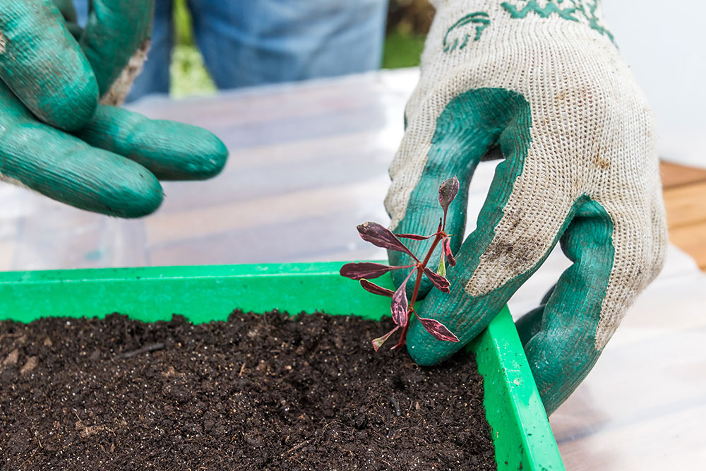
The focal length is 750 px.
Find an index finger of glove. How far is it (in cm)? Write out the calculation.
Pixel: (495, 244)
Edges: (438, 361), (542, 138)
Apparent span = √((542 − 438)² + (361 − 138)²) = 246 px
Physical span ≈ 10.3 cm
Depth = focal length × physical span ÷ apparent span = 750 × 10.3 ÷ 246 = 31.4 cm
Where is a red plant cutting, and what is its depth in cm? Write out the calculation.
Pixel: (419, 265)
Edges: (393, 347), (445, 181)
Apparent span = √((445 − 393)² + (347 − 181)²) = 174 px
Physical span ≈ 6.9 cm
Depth = focal length × physical span ÷ apparent span = 750 × 6.9 ÷ 174 = 29.7 cm
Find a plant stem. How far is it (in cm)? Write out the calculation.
Pixel: (418, 284)
Edges: (398, 345), (438, 232)
Apparent span = √((438 − 398)² + (345 − 232)²) = 120 px
Physical span ≈ 4.9 cm
Depth = focal length × physical span ÷ apparent span = 750 × 4.9 ÷ 120 = 30.6 cm
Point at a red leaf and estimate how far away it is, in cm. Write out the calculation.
Pixel: (365, 270)
Edges: (341, 271), (401, 267)
Apparent span = √((401 − 341)² + (271 − 267)²) = 60 px
Physical span ≈ 2.4 cm
Depth = focal length × physical span ÷ apparent span = 750 × 2.4 ÷ 60 = 30.0 cm
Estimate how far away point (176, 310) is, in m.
0.367
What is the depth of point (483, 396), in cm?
32.4
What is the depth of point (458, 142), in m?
0.343
